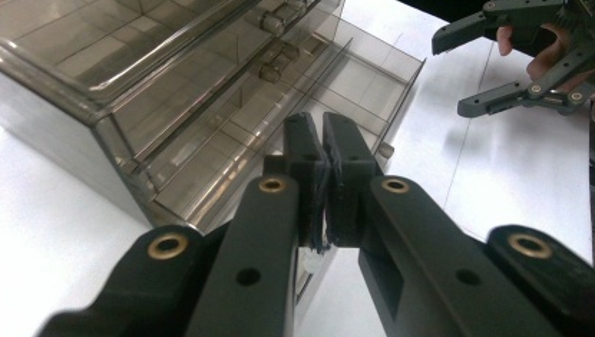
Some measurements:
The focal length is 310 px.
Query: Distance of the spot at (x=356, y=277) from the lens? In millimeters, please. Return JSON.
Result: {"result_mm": 188}
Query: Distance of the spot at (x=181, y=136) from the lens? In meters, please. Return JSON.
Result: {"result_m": 0.148}
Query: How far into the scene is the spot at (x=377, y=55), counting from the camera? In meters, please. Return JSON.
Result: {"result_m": 0.280}
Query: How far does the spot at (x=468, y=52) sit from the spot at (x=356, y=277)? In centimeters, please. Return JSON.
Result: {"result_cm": 28.2}
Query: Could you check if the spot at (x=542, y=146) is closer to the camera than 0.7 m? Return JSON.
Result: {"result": true}
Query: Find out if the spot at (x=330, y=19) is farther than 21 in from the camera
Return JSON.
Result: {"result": false}
